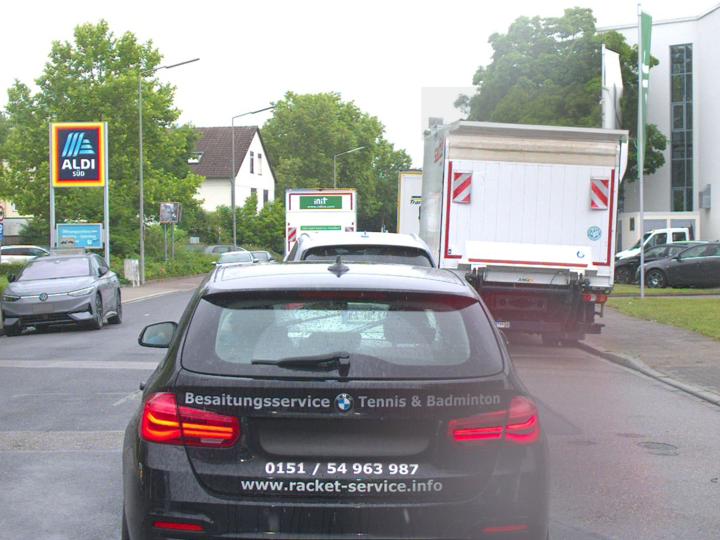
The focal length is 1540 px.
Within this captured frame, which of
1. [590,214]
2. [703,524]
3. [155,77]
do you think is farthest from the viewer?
[155,77]

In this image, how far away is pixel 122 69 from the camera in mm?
71779

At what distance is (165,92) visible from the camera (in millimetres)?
70774

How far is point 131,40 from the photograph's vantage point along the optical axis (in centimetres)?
7063

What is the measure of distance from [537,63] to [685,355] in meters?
56.0

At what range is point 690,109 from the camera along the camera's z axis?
79.7 m

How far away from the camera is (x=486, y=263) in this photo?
2230cm

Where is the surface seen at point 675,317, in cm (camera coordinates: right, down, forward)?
(607, 91, 2978)

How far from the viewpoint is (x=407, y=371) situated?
6.39m

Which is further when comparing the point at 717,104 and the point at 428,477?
the point at 717,104

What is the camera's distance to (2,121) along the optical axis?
41.6 metres

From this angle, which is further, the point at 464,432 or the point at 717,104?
the point at 717,104

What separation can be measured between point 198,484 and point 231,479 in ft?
0.41

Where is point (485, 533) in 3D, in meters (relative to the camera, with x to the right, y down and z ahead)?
(0.46, 0.95, 5.62)

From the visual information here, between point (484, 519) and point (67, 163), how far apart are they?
5483cm

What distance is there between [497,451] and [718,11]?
74618mm

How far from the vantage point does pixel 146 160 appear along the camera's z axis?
6971 cm

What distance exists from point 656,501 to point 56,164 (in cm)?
6037

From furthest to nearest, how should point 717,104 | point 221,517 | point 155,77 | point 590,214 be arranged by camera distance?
point 717,104
point 155,77
point 590,214
point 221,517

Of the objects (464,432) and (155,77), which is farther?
(155,77)

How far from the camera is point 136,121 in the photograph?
70.4 m

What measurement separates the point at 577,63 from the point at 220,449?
245ft

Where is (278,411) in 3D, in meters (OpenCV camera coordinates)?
(-0.30, 0.52, 5.73)
